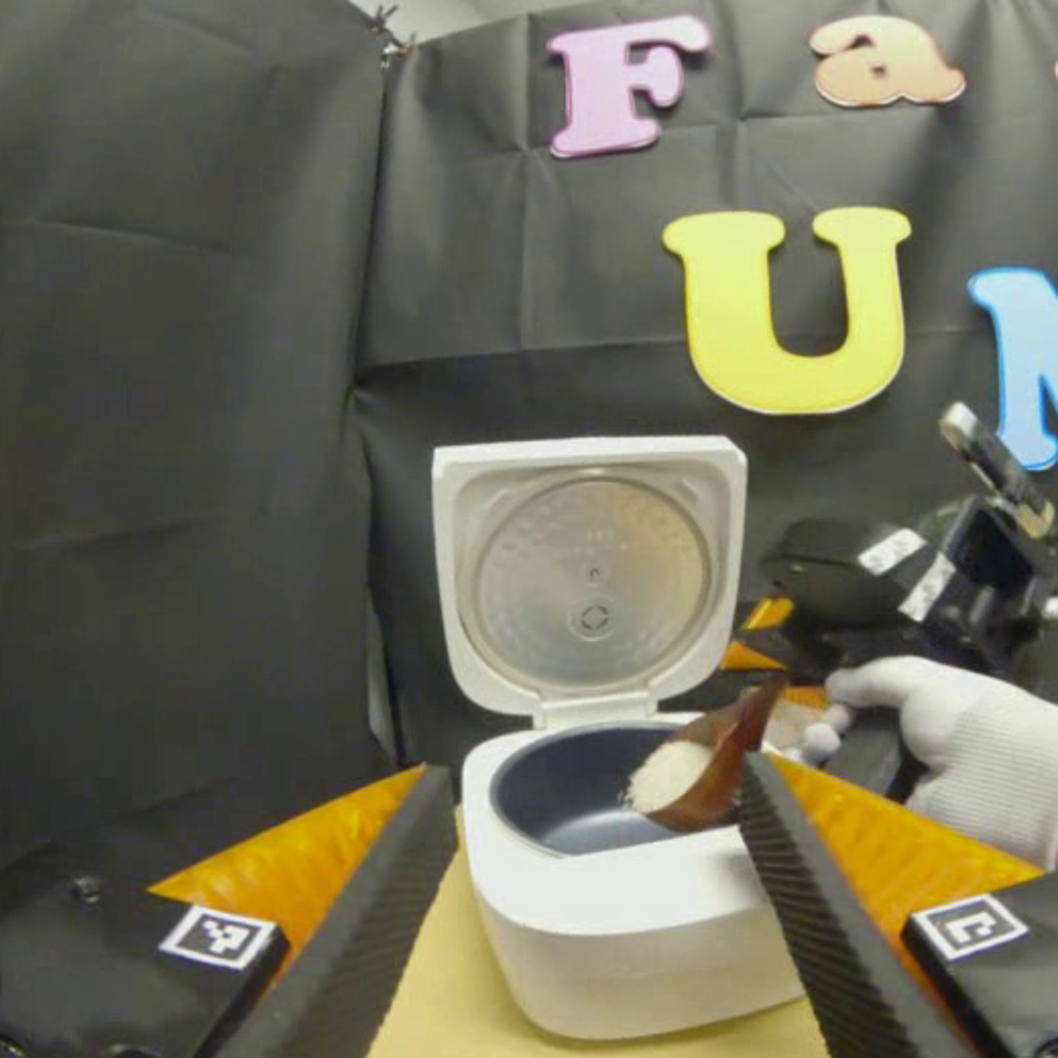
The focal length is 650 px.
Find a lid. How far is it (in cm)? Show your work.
Pixel: (582, 521)
Edges: (439, 587), (738, 574)
Size in pixels = √((738 − 439)² + (587 − 574)²) = 299 px
Actual size ≈ 25.3 cm
Depth = focal length × actual size ÷ size in pixels = 650 × 25.3 ÷ 299 = 55.0 cm
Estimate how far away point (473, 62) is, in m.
1.00
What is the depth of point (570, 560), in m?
0.52
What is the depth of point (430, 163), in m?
1.01
